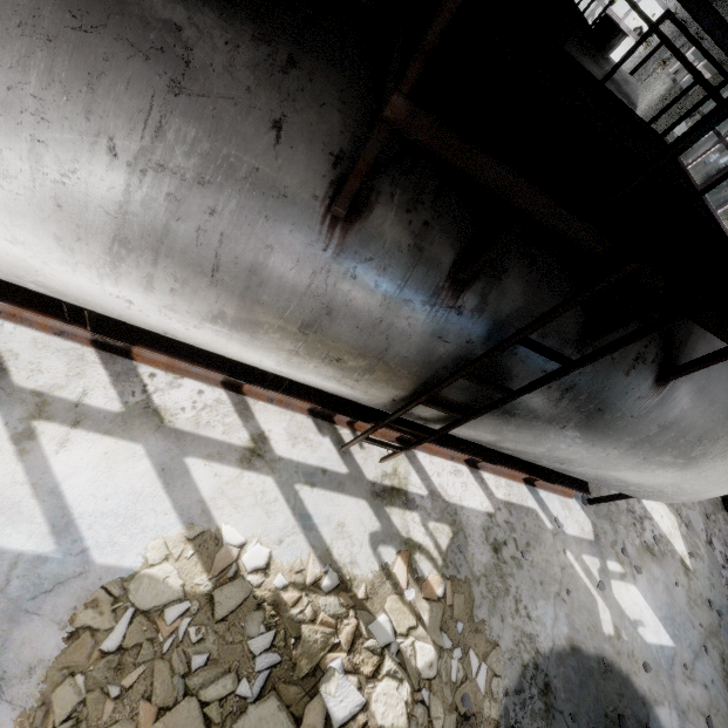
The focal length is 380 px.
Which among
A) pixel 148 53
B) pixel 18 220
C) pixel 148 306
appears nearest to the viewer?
pixel 148 53

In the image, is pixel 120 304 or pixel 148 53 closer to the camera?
pixel 148 53

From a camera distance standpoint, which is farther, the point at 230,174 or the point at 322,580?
the point at 322,580

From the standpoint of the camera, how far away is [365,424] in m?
5.40

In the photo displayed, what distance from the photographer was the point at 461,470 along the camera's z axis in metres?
5.98

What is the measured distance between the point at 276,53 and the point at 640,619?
913 cm

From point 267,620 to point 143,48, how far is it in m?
4.54

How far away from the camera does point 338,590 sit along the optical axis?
14.1 ft

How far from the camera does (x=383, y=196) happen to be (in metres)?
2.58

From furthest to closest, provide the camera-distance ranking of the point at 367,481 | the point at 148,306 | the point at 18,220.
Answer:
the point at 367,481 → the point at 148,306 → the point at 18,220

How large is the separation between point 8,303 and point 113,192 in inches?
99.6

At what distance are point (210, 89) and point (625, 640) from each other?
28.8 feet

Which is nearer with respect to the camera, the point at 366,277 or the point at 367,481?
the point at 366,277

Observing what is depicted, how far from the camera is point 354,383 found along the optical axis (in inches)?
143

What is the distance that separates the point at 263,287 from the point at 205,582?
3.03 m

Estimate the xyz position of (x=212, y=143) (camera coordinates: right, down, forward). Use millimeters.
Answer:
(-908, -1322, 2253)

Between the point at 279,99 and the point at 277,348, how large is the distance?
178 centimetres

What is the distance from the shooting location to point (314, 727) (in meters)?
3.12

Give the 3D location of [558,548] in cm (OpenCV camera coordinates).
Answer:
(324, 307, 625)

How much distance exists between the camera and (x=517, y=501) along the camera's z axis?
6292 millimetres

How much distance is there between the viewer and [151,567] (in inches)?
142

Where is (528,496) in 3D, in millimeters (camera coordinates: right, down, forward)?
(2819, 2278, 6455)

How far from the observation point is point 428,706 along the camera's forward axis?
146 inches
